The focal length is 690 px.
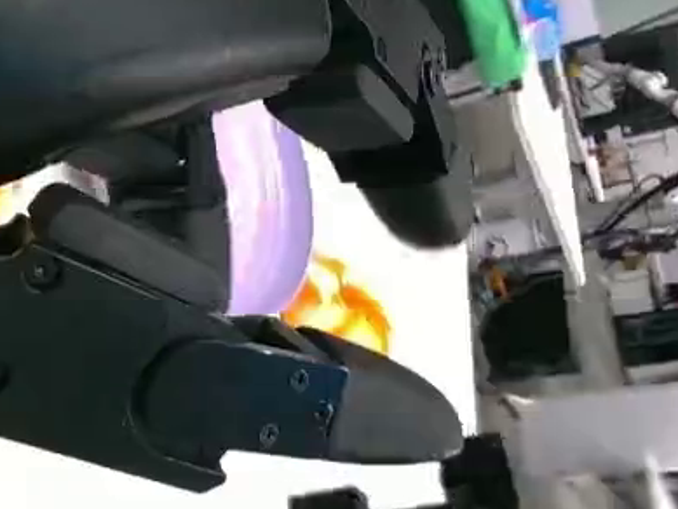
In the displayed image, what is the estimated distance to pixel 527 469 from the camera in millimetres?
3337

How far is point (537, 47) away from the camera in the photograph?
144.0 centimetres

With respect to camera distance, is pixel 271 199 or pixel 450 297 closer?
pixel 271 199

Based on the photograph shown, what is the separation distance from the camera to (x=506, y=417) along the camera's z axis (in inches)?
133.60

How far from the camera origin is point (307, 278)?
1.483ft

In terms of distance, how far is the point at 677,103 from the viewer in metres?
2.22

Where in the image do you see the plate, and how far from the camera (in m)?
(267,203), 0.456 m

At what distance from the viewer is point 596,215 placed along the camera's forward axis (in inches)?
105.85

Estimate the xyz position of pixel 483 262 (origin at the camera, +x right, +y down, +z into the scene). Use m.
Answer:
(0.588, 0.032, 2.798)

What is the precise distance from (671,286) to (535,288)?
8.536 ft

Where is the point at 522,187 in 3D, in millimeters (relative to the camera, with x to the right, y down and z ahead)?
(387, -143, 1452)

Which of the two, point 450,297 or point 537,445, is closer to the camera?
point 450,297

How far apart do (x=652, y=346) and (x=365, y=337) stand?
5.02 meters

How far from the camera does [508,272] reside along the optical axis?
2.83m

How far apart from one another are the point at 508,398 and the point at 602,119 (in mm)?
1419

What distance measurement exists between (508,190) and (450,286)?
686 mm

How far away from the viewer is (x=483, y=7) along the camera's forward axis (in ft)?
3.27

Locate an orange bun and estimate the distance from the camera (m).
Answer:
[339,307], 0.463 m

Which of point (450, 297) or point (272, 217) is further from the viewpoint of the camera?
point (450, 297)
